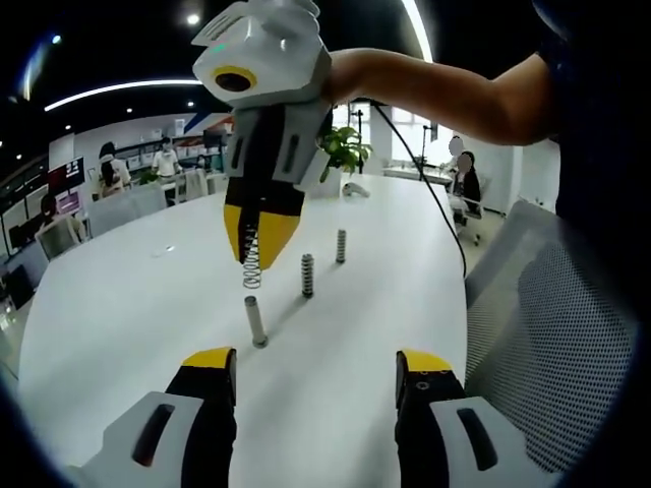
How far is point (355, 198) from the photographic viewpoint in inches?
34.19

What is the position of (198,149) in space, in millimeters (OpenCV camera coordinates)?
(-2649, -2164, 3659)

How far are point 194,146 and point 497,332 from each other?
5.08 m

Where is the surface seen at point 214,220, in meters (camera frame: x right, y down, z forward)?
(-0.346, -0.100, 0.616)

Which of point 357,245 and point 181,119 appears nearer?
point 357,245

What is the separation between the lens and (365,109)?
4295 millimetres

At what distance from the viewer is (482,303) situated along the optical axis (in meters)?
0.25

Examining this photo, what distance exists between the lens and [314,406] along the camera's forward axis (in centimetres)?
14.0

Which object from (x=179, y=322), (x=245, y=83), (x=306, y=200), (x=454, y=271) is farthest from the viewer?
(x=306, y=200)

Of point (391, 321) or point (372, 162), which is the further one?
point (372, 162)

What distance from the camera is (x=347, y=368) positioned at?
175mm

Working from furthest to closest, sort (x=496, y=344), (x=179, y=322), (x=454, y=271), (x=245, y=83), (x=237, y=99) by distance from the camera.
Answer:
(x=454, y=271) > (x=179, y=322) > (x=496, y=344) > (x=237, y=99) > (x=245, y=83)

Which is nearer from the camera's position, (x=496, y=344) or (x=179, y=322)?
(x=496, y=344)

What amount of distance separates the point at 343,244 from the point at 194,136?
16.105 feet

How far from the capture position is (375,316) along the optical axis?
0.790ft

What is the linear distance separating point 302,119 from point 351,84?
58mm

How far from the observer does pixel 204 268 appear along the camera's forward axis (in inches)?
13.22

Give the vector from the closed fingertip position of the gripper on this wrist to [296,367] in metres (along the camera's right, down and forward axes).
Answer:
(-0.028, 0.048, 0.061)

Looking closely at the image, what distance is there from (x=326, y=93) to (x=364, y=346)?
0.736 feet

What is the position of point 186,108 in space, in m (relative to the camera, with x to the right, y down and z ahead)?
(-2.946, -3.090, 3.164)

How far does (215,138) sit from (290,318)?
4.07 m

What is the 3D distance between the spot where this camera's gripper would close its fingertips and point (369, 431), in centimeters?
8.2

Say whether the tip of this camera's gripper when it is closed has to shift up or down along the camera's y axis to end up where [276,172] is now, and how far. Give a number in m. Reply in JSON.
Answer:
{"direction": "up", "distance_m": 0.112}

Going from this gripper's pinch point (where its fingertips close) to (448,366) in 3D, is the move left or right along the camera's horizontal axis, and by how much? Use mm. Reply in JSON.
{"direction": "right", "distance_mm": 57}

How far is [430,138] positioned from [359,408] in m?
4.90

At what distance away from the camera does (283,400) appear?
0.14 meters

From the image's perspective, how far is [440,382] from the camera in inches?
2.76
